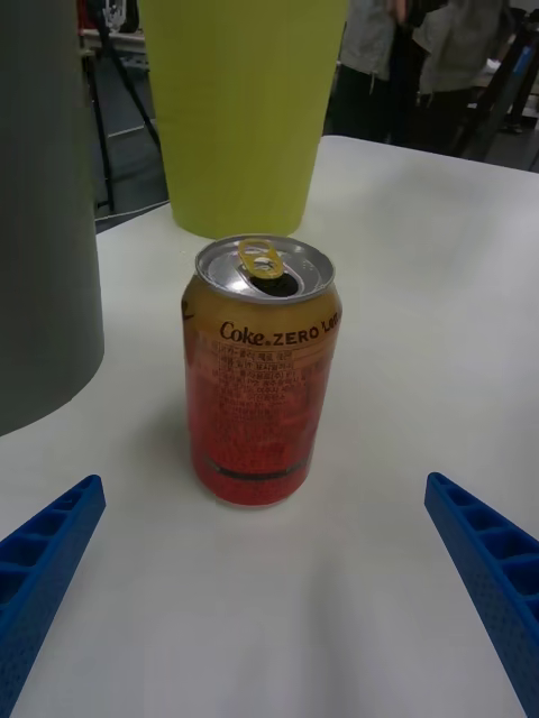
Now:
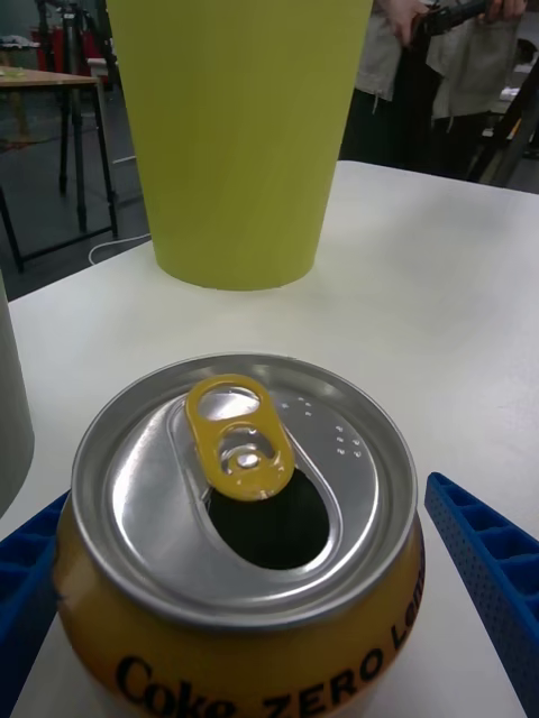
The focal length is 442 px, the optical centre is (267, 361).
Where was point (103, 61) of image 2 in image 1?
[97, 32]
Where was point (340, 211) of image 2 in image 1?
[326, 180]
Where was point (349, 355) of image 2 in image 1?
hidden
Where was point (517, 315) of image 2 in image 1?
[463, 261]
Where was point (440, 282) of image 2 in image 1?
[405, 236]
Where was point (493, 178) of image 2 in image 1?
[473, 153]
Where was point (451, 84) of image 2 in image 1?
[436, 60]
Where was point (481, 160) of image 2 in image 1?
[464, 135]
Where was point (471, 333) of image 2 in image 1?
[423, 273]
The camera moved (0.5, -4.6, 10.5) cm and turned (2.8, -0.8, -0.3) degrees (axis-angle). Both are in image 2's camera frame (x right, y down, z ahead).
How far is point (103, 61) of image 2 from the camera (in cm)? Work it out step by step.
Match in image 1: (97, 32)
Lens distortion: small
Corrected for the turn = (97, 32) rotated by (-2.8, 0.8, 0.3) degrees = (111, 65)
Disparity in x = 111 - 103 = 8 px, too small to triangulate
Estimated depth ~ 230.1 cm
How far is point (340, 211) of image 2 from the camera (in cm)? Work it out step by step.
Match in image 1: (326, 180)
Lens distortion: small
Corrected for the turn = (326, 180) rotated by (-2.8, 0.8, 0.3) degrees = (332, 205)
Disparity in x = 332 - 340 = -8 px, too small to triangulate
Estimated depth ~ 59.6 cm
